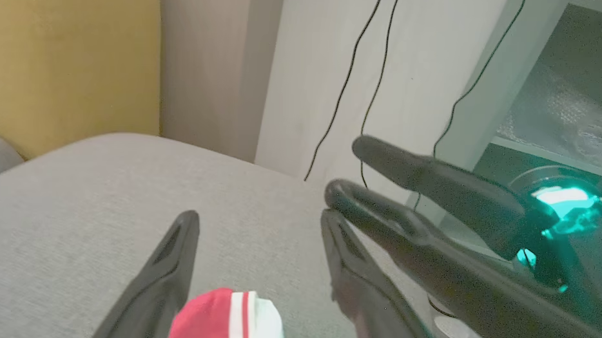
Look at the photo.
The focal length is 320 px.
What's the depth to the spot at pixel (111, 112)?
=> 23.8 inches.
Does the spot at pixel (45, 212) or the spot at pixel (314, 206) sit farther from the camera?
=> The spot at pixel (314, 206).
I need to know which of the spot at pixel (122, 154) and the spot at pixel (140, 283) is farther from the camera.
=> The spot at pixel (122, 154).
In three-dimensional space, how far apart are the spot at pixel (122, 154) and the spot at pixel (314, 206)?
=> 11.6 inches.
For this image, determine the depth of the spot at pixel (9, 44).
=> 16.4 inches.
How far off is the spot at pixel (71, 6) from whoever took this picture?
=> 18.2 inches.
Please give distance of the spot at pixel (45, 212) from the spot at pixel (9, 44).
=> 12.2 inches.
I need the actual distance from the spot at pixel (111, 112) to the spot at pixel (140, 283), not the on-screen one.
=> 25.6 inches.
